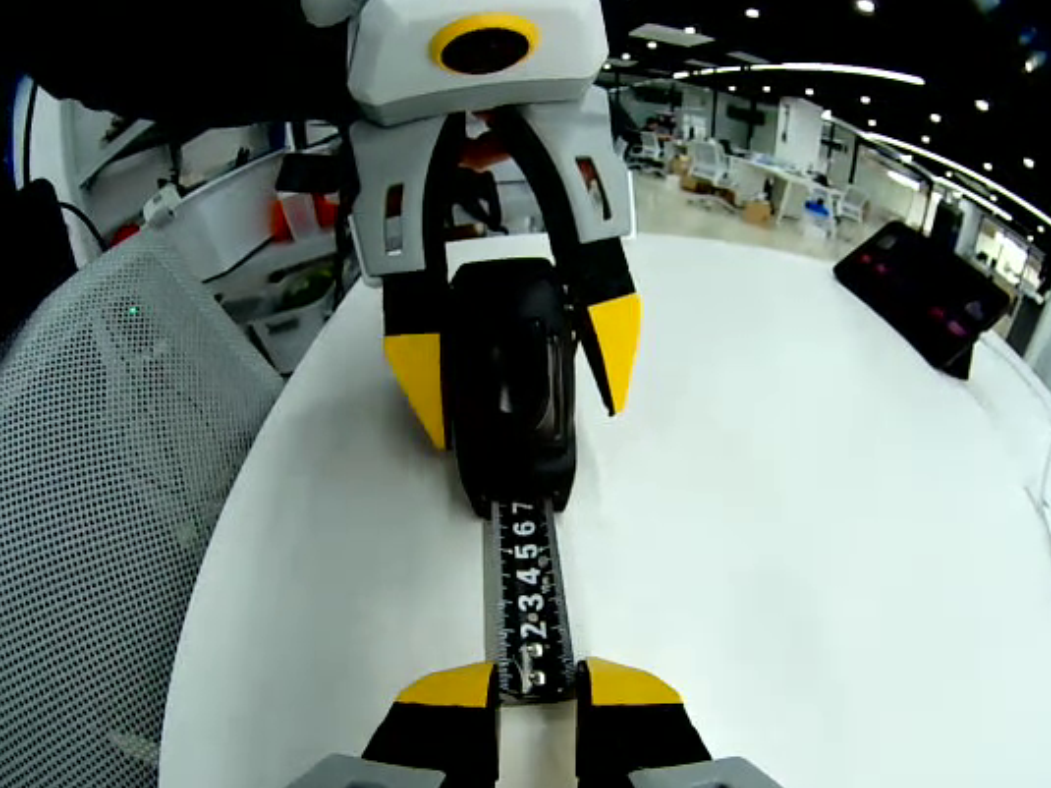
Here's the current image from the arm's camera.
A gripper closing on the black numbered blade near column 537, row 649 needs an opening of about 2.1cm.
